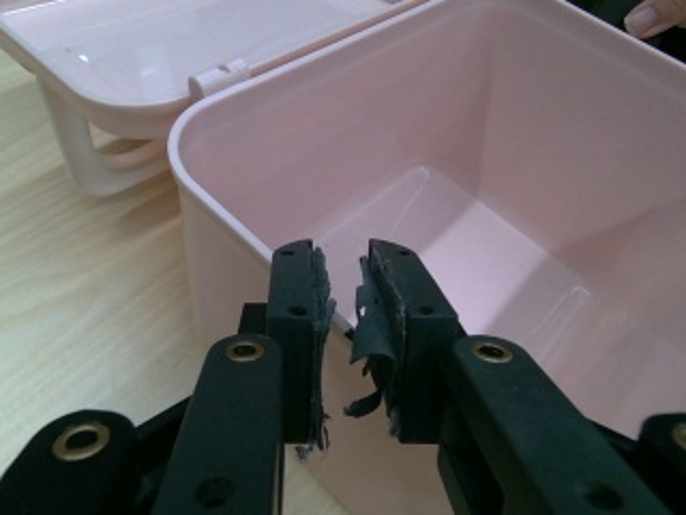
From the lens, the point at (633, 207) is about 26.4 cm away.
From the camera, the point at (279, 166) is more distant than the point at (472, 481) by 13.2 cm.
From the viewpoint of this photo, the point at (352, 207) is 29.4 cm away.
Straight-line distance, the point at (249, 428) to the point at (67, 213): 24.7 cm.
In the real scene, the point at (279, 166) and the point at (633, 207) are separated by 19.4 cm, point to point.
